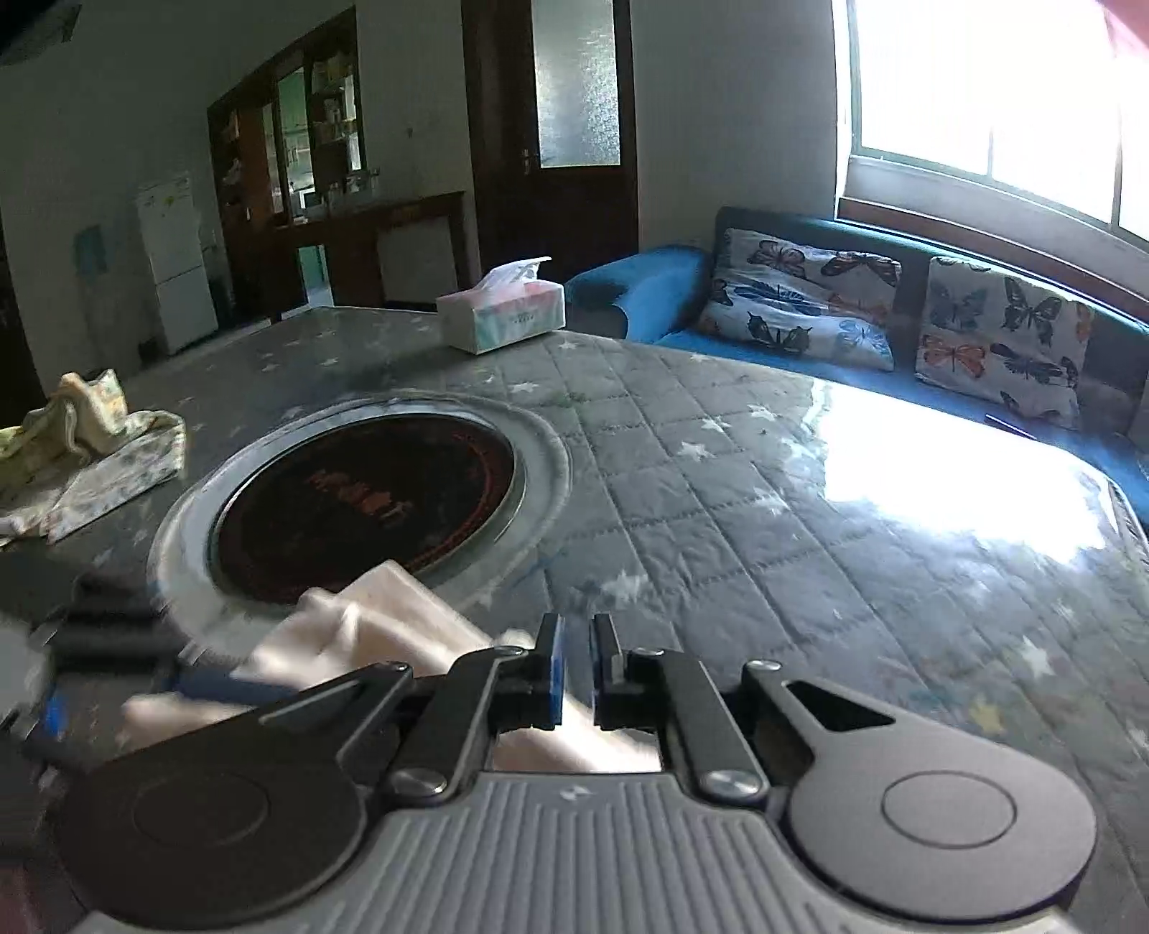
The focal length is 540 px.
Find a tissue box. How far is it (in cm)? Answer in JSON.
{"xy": [503, 306], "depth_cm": 52.9}
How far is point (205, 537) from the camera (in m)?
0.319
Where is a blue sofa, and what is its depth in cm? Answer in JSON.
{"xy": [645, 288], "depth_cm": 133.6}
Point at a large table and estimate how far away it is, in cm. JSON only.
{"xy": [824, 516], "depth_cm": 30.2}
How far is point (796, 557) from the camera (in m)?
0.276
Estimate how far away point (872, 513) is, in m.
0.301
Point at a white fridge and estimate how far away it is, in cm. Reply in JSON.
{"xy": [173, 259], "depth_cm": 292.9}
